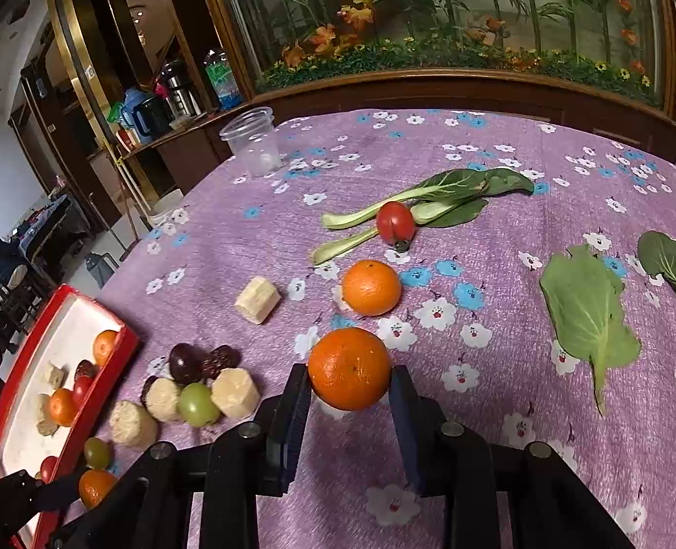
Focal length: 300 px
By how much does the camera's distance to pixel (451, 276) exceed its distance to pixel (596, 316)? [m] Answer in a sentence. Answer: It's 0.063 metres deeper.
For my depth test, please say which of pixel (337, 219) and pixel (259, 299) is the farther object. Answer in a sentence. Answer: It's pixel (337, 219).
I'd like the distance from the camera to pixel (152, 321). [m] Tell me briefly. Answer: Approximately 0.248 metres.
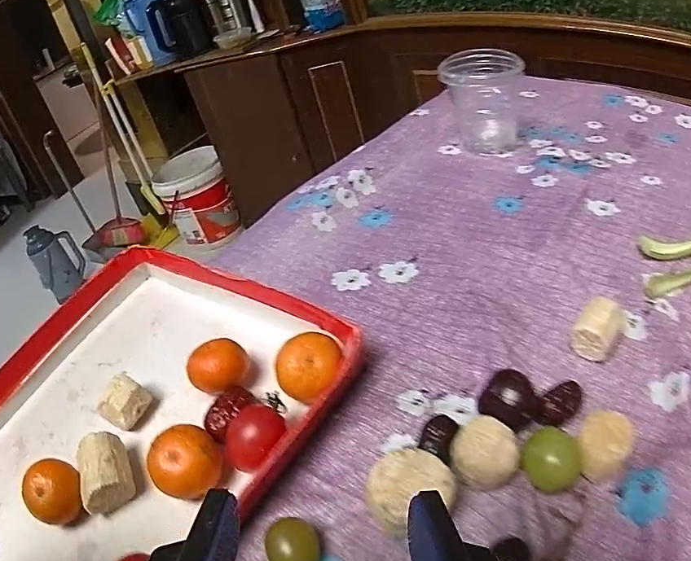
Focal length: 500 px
By how much does the camera's distance to pixel (666, 189) exceed its distance to pixel (253, 303)? [m] Answer in a sentence. Answer: It's 0.050 metres deeper.
For my depth test, please say which of pixel (349, 379) and pixel (199, 149) is the farther object. Answer in a sentence. Answer: It's pixel (199, 149).
I'd like the distance from the camera to pixel (143, 36). [m] Tell me briefly. Answer: Approximately 1.498 metres.
